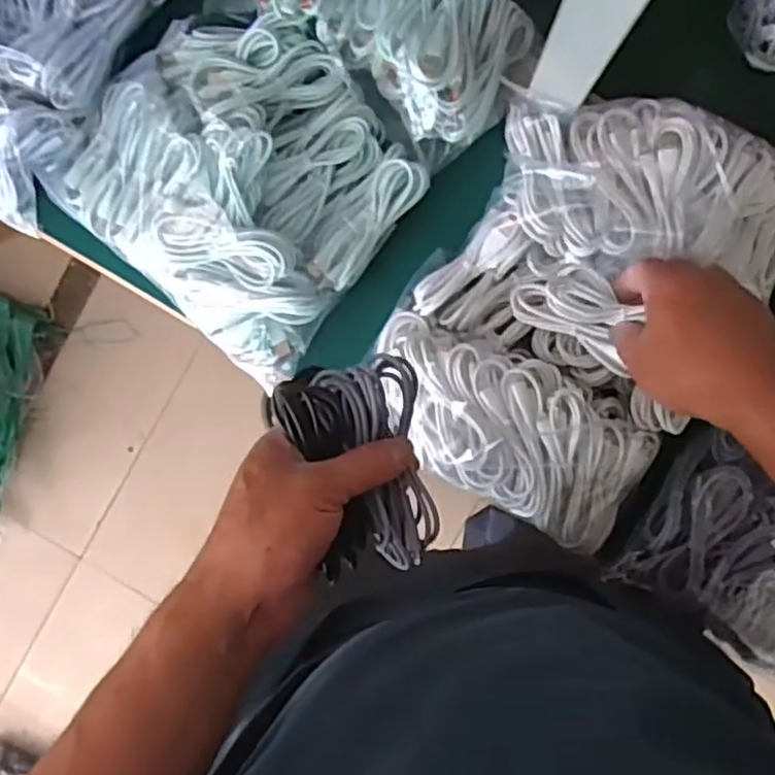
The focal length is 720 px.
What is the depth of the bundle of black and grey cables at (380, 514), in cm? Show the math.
Edges: (357, 366), (398, 570)
True span ~ 11.7 cm
Span in pixels = sqrt((398 - 357)**2 + (570 - 366)**2) = 208 px
Distance from the camera = focal length * true span / span in pixels = 720 * 11.7 / 208 = 40.5 cm
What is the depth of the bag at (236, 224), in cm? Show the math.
Edges: (125, 71), (357, 281)
True span ~ 24.9 cm
Span in pixels = sqrt((357 - 125)**2 + (281 - 71)**2) = 313 px
Distance from the camera = focal length * true span / span in pixels = 720 * 24.9 / 313 = 57.3 cm
